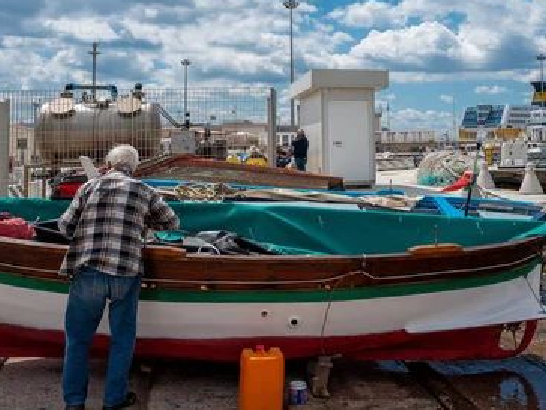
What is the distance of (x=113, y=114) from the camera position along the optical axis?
1169 cm

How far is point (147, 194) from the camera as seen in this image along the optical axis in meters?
4.20

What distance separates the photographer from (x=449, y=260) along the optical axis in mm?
4689

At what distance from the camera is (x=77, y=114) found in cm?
1163

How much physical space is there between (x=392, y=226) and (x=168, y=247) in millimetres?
2092

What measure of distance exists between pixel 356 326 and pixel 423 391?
2.74ft

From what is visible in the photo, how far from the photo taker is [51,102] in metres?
11.6

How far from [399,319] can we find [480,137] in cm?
201

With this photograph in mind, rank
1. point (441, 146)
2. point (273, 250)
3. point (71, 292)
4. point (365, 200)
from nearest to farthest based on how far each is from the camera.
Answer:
point (71, 292) < point (273, 250) < point (365, 200) < point (441, 146)

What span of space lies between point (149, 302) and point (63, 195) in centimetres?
444

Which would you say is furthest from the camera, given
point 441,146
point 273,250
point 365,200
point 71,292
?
point 441,146

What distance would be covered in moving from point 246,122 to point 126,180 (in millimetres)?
9006

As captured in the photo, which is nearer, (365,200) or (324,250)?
(324,250)

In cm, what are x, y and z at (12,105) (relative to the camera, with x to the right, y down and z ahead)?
(-452, -173, 1127)

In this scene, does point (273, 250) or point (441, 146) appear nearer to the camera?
point (273, 250)

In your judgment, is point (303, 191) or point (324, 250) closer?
point (324, 250)

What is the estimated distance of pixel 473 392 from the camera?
5000 mm

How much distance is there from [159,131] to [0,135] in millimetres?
3005

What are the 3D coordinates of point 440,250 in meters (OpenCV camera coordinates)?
(1.23, 0.33, 4.62)

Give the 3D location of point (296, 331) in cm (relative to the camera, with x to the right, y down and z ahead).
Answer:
(17, 90, 460)

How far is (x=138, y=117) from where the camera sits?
38.9 ft

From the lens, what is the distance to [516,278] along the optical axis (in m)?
5.12

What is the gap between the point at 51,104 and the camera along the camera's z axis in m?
11.6
